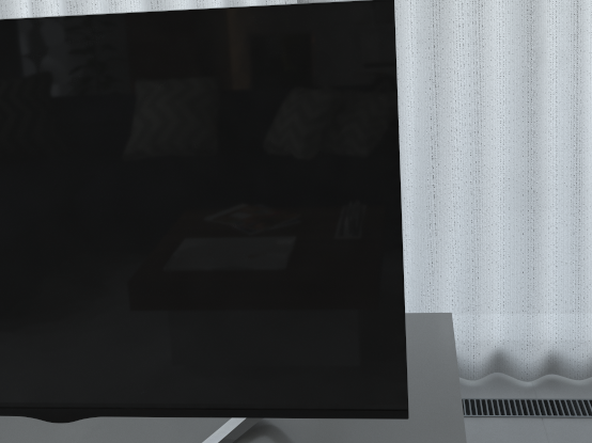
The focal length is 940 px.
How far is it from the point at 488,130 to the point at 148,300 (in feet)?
4.90

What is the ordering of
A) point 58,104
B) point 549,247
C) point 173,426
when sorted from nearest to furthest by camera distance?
point 58,104 → point 173,426 → point 549,247

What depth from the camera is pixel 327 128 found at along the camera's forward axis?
58.7 inches

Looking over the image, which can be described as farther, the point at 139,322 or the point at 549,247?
the point at 549,247

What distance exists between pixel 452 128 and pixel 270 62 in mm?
1437

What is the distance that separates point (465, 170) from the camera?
9.33ft

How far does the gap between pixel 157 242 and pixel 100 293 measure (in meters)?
0.14

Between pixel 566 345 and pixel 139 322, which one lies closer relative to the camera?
pixel 139 322

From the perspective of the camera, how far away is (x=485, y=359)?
3004mm

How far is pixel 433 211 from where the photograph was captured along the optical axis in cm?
285

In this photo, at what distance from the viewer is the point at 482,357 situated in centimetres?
299

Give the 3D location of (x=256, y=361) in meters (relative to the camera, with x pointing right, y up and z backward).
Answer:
(-0.07, -0.24, -1.62)

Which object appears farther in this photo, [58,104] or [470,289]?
[470,289]

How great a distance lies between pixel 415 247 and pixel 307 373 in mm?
1378

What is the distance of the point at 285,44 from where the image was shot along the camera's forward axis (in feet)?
4.79

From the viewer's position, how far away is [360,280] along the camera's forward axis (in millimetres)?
1560

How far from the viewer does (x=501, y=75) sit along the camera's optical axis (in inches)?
109

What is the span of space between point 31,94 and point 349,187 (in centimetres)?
54

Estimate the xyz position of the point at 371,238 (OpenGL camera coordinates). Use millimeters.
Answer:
(122, -27, -1537)

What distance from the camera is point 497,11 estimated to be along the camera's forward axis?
2.72 metres

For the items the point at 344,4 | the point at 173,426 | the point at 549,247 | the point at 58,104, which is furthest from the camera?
the point at 549,247

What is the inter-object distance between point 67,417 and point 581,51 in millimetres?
1778

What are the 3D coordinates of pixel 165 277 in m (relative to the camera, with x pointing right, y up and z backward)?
(-0.22, -0.09, -1.60)
